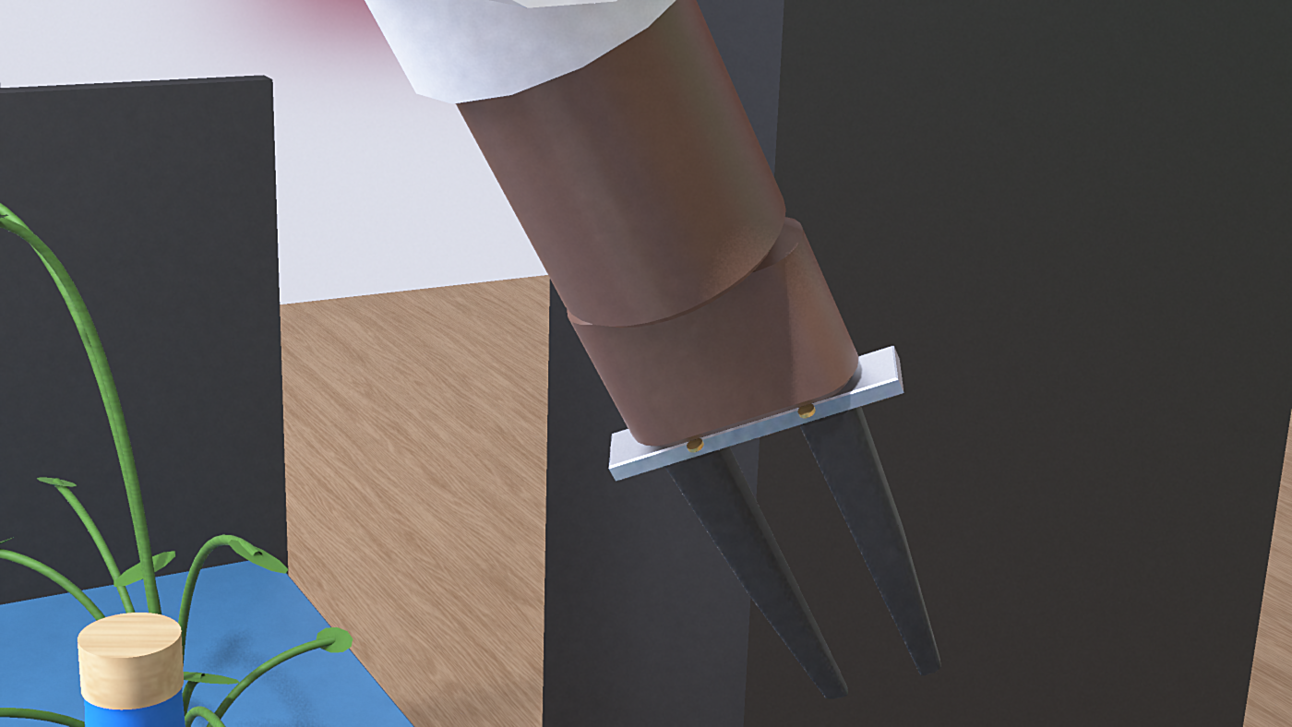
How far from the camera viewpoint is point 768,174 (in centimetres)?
47.2

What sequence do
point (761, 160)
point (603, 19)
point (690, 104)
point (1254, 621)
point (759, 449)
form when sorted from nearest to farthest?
point (603, 19), point (690, 104), point (761, 160), point (759, 449), point (1254, 621)

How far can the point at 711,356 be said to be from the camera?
495mm

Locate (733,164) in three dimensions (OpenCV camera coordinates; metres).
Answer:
(0.022, -0.050, 0.454)

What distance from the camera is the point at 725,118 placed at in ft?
1.482

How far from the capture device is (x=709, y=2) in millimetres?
1318

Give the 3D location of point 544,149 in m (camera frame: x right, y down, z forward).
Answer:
(-0.025, -0.052, 0.437)

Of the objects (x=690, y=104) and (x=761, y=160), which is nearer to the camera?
(x=690, y=104)

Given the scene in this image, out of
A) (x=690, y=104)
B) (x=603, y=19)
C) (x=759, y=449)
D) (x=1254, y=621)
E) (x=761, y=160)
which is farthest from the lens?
(x=1254, y=621)

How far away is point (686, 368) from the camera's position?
49.8 centimetres

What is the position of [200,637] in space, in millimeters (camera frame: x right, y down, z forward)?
(-295, 181, 1190)

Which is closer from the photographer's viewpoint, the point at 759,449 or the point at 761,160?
the point at 761,160

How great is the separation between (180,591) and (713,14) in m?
0.561

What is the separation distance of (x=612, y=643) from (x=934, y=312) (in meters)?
0.438

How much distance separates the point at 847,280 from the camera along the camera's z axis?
1.329 meters

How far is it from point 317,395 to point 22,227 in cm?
366.2

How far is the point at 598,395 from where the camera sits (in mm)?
1557

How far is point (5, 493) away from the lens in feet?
3.951

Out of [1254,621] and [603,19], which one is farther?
[1254,621]

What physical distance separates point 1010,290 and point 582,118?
1.025m

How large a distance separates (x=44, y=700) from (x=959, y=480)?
71.6 cm

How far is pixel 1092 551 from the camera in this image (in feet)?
5.062

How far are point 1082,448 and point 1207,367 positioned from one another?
145 mm
